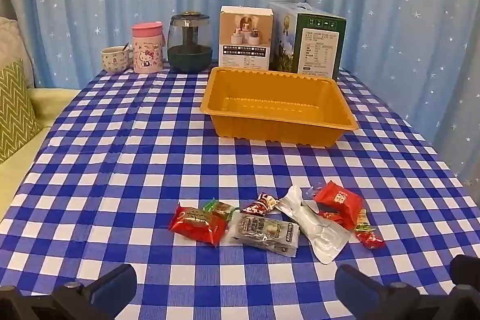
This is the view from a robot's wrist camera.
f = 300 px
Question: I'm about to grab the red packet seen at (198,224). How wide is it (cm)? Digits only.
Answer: 3.7

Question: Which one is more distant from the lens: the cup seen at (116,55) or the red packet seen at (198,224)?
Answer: cup

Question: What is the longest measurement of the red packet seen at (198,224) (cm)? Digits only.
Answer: 6.5

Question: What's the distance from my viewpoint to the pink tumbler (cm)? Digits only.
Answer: 71.8

